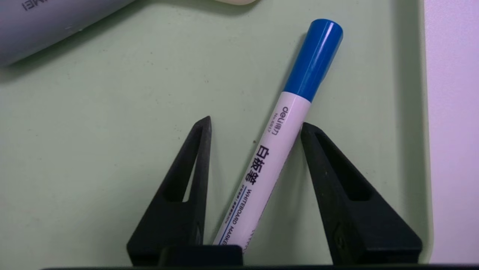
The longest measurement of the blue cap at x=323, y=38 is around four centimetres.
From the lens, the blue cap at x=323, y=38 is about eleven centimetres away.
